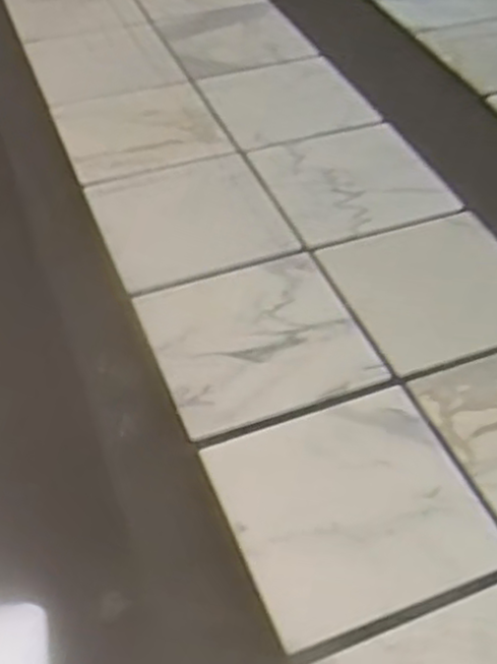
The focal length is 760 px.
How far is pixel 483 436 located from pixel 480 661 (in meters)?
0.29

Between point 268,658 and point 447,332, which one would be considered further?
point 447,332

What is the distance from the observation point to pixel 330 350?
3.499 feet

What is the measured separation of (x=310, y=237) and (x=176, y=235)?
215 millimetres

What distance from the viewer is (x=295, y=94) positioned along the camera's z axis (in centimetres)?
148.4

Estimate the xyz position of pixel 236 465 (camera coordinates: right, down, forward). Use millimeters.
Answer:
(-15, 170, 951)

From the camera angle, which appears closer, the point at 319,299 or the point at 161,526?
the point at 161,526

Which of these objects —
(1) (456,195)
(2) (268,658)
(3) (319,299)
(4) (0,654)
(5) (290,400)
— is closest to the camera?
(4) (0,654)

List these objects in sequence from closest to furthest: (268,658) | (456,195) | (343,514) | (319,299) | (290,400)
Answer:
(268,658) → (343,514) → (290,400) → (319,299) → (456,195)

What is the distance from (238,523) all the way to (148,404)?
23.3cm

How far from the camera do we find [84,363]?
1.14 m

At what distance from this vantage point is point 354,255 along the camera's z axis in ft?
3.96

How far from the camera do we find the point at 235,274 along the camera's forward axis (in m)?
1.17

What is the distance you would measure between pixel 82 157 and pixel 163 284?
31.8cm

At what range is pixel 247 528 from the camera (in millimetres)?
891

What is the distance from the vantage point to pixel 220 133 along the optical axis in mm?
1418

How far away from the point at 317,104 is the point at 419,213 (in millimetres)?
325

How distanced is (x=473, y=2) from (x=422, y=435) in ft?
3.74

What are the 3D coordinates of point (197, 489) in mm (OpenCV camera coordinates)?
(-64, 199, 939)

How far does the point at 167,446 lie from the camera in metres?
0.99

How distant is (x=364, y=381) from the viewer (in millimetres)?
1023

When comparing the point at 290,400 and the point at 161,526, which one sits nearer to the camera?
the point at 161,526

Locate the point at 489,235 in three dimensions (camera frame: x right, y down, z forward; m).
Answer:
(0.379, -0.150, 1.200)
